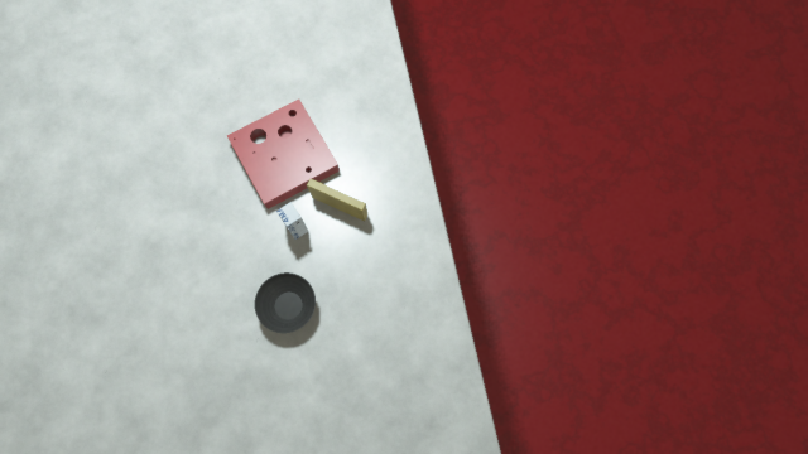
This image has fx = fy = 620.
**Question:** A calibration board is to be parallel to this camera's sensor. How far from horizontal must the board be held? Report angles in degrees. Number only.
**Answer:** 17

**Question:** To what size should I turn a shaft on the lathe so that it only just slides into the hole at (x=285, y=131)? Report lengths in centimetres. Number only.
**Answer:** 2.5

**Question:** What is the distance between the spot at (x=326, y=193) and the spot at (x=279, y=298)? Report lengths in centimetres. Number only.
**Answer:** 18.6

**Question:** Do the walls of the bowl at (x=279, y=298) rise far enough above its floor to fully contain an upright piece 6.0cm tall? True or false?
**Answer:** false

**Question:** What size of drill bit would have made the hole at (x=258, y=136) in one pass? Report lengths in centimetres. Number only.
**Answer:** 2.8

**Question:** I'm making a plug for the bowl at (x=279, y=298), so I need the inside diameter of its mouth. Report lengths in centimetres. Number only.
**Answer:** 9.4

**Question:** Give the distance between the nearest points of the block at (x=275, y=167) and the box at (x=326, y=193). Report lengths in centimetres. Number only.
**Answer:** 1.2

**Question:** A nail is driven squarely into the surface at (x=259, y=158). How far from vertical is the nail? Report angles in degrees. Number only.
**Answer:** 0

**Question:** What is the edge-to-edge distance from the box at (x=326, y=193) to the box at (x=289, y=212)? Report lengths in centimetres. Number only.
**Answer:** 4.0

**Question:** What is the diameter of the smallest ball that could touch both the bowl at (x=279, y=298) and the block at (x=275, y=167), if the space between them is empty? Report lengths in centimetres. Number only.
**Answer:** 12.2

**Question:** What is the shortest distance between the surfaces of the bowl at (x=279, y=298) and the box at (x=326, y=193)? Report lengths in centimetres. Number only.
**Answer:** 13.2

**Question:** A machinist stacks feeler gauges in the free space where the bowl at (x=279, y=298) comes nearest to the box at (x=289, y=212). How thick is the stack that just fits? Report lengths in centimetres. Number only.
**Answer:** 6.2

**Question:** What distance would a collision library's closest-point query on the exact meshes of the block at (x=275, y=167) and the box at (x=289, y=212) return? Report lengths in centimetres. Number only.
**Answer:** 3.8

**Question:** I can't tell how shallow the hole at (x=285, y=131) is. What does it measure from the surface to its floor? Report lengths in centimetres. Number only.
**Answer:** 2.0

